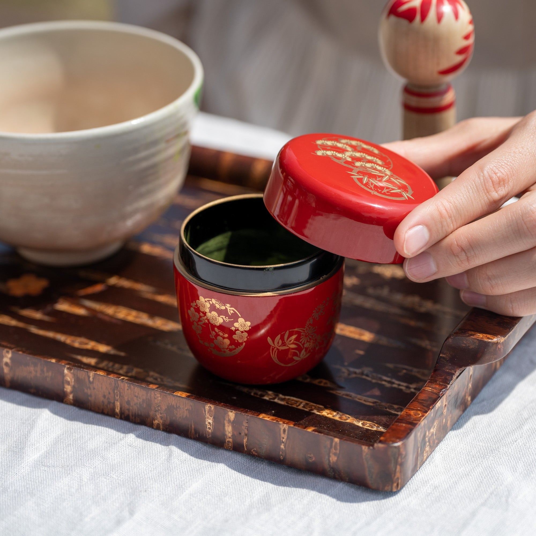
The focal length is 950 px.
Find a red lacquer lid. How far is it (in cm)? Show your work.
Pixel: (344, 195)
Edge pixels: (270, 177), (412, 209)
Span in the image = √((412 - 270)² + (209 - 177)²) = 146 px
True span ≈ 5.9 cm
Depth = focal length × true span / span in the image = 950 × 5.9 / 146 = 38.4 cm
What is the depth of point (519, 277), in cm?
40.0
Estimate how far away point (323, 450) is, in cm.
37.5
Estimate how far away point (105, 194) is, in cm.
46.6
